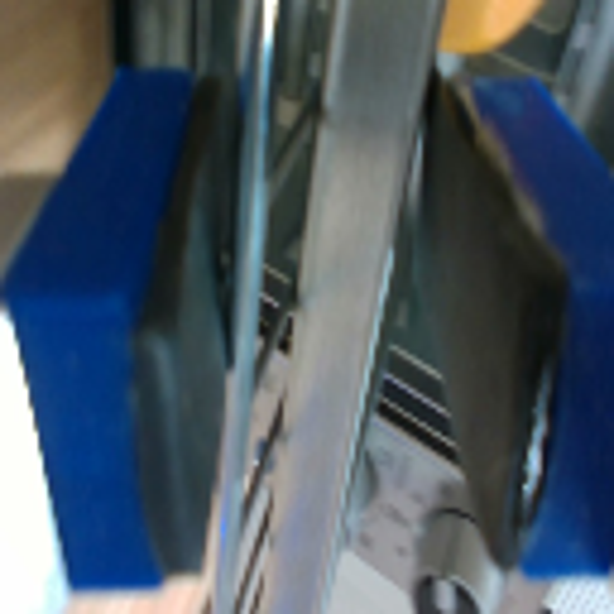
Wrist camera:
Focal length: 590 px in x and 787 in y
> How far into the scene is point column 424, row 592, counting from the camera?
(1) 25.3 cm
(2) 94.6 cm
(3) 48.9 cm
(1) 25.3 cm
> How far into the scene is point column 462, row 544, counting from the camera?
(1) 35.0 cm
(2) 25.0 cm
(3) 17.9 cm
(2) 25.0 cm
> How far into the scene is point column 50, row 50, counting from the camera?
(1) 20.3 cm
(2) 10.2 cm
(1) 20.3 cm
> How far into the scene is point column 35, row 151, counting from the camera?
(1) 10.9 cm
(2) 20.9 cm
(2) 20.9 cm
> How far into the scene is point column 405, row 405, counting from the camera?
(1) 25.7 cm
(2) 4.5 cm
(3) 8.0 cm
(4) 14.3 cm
(1) 25.7 cm
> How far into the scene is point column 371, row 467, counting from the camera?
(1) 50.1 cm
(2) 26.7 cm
(2) 26.7 cm
